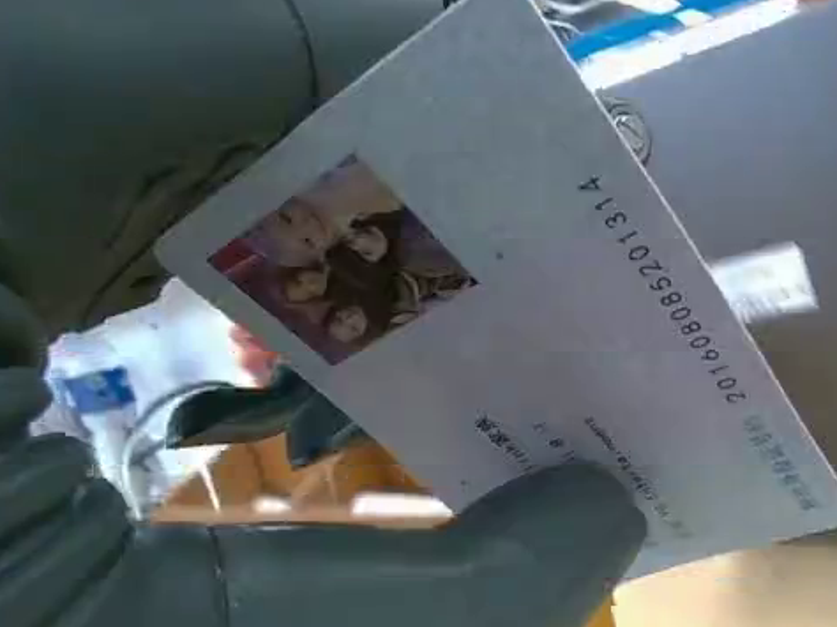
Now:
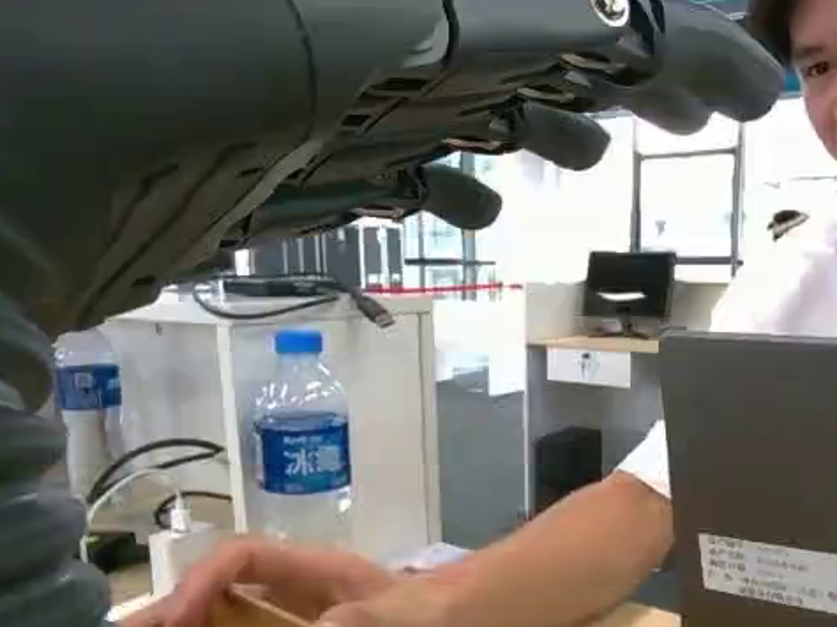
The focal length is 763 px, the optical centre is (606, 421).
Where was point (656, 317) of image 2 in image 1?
hidden
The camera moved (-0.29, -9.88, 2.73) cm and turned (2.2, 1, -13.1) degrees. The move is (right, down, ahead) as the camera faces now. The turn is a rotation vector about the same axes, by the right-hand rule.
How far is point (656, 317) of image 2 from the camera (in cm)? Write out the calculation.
In image 1: hidden, so can't triangulate
Estimated depth ≈ 291.5 cm
